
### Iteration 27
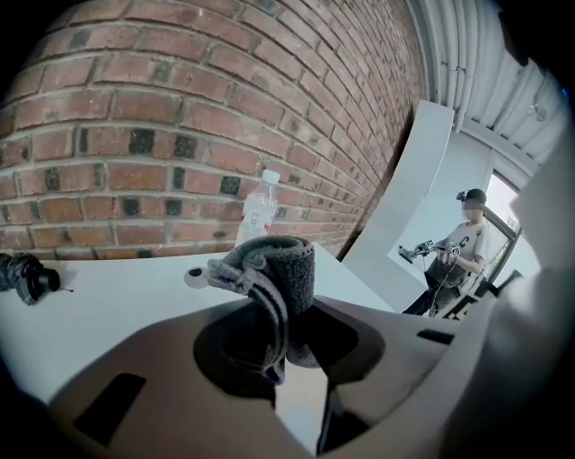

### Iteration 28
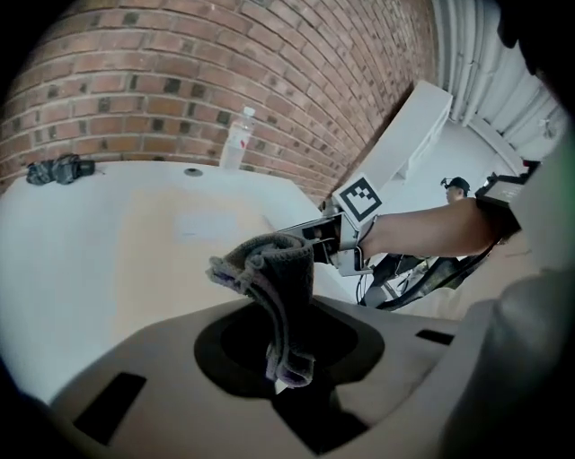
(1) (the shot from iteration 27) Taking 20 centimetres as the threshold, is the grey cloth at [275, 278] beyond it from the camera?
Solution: No.
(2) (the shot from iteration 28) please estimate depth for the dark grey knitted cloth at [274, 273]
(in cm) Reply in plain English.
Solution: As far as I can tell, the dark grey knitted cloth at [274, 273] is 6.7 centimetres from the camera.
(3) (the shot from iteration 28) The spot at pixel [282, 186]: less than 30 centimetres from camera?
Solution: No.
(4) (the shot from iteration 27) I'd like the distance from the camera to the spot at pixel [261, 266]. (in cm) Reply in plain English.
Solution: As far as I can tell, the spot at pixel [261, 266] is 6.8 centimetres from the camera.
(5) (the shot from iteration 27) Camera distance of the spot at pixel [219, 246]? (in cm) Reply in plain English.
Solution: The spot at pixel [219, 246] appears at a camera distance of 34.3 centimetres.
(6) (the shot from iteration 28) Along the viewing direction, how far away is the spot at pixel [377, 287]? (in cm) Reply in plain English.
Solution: From where the picture was taken, the spot at pixel [377, 287] is about 57.0 centimetres away.
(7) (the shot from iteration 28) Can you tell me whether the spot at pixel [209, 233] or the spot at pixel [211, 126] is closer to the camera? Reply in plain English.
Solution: Between the spot at pixel [209, 233] and the spot at pixel [211, 126], the lens is nearest to the spot at pixel [209, 233].
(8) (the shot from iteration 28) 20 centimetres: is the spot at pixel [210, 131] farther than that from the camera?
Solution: Yes.
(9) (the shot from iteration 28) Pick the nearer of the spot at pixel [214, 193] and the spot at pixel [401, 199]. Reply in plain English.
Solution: Measured from the camera, the closer of the spot at pixel [214, 193] and the spot at pixel [401, 199] is the spot at pixel [214, 193].
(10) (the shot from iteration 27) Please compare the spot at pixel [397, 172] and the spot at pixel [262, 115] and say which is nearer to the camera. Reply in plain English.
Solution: Of the spot at pixel [397, 172] and the spot at pixel [262, 115], the lower depth value goes to the spot at pixel [262, 115].
